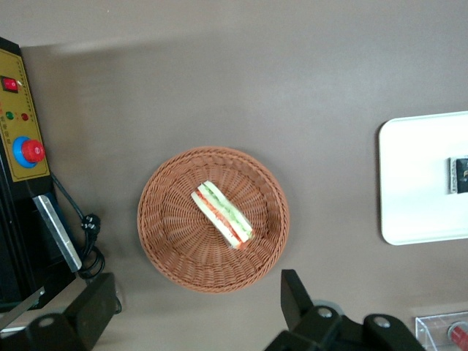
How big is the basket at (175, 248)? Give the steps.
Physical size ~ 30.1 cm
Edges: (137, 220), (289, 220)
Size in pixels = 289 - 137 = 152 px
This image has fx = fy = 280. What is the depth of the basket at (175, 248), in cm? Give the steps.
Distance from the camera = focal length * physical size / size in pixels = 280 * 30.1 / 152 = 55.4 cm
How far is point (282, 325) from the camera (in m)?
0.634
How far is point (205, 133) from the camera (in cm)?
58.1
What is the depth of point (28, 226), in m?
0.496
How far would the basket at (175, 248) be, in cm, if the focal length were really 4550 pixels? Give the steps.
Distance from the camera = focal length * physical size / size in pixels = 4550 * 30.1 / 152 = 901.0 cm
